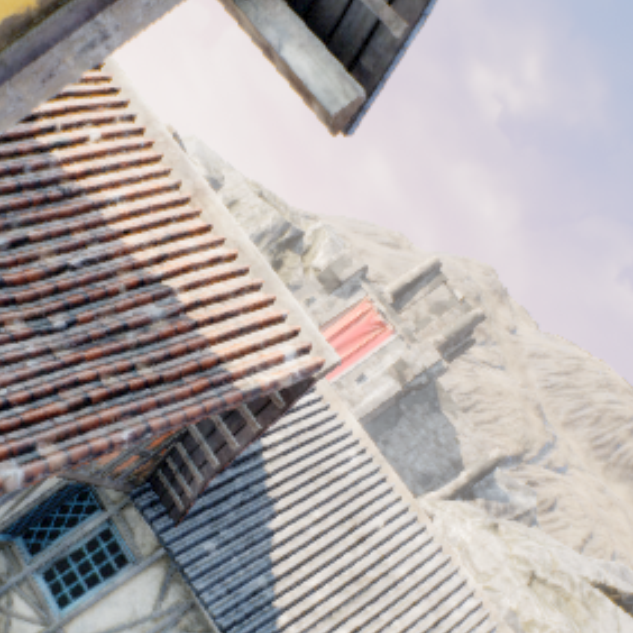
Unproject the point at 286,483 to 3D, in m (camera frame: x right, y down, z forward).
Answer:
(-0.48, 2.50, 10.37)

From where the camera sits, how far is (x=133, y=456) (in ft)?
27.0

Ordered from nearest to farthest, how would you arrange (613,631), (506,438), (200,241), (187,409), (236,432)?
(187,409), (200,241), (236,432), (613,631), (506,438)

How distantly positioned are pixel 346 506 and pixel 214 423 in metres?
3.27

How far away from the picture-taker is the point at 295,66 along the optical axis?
15.1 feet

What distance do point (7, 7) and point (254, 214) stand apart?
153ft

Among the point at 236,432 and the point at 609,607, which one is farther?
the point at 609,607

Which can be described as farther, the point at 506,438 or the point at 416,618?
the point at 506,438

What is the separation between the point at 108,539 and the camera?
30.8ft

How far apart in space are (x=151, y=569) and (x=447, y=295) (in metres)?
43.1

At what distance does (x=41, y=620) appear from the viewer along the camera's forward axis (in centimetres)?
910

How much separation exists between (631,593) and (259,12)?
44514mm

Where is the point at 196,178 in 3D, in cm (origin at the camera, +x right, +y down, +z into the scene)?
(-135, -147, 797)

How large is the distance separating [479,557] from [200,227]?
118 feet

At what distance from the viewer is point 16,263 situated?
21.0 feet

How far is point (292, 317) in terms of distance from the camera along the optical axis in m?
7.33

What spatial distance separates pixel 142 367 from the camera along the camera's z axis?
623cm

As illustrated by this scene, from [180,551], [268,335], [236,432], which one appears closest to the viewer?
[268,335]

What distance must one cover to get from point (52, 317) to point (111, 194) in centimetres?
171

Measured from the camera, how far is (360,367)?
145ft

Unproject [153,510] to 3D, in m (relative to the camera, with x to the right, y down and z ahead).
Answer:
(-2.16, 2.58, 9.08)

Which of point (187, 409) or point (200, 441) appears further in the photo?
point (200, 441)

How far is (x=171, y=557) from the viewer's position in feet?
29.0
